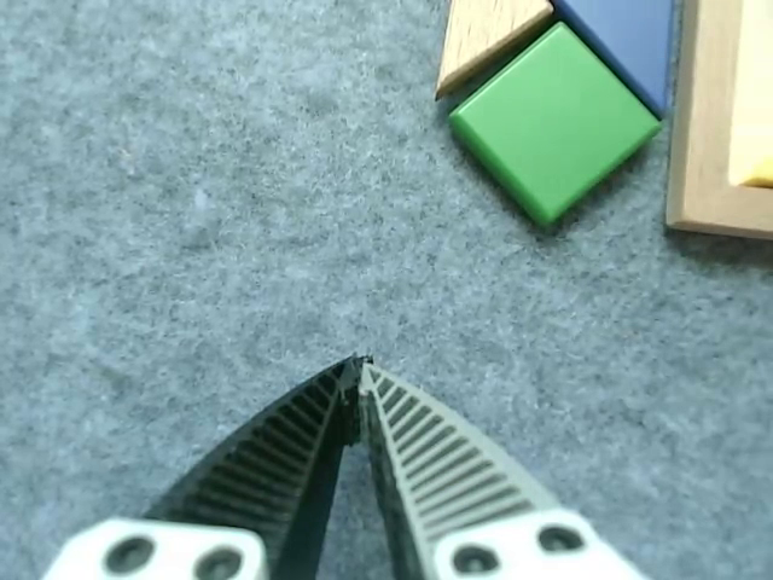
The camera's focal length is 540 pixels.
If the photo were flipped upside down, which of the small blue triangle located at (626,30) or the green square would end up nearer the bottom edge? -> the small blue triangle
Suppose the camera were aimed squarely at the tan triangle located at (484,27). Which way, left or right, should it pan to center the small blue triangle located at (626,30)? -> right
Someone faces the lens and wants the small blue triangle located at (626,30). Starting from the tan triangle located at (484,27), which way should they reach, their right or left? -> left
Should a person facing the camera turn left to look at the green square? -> yes
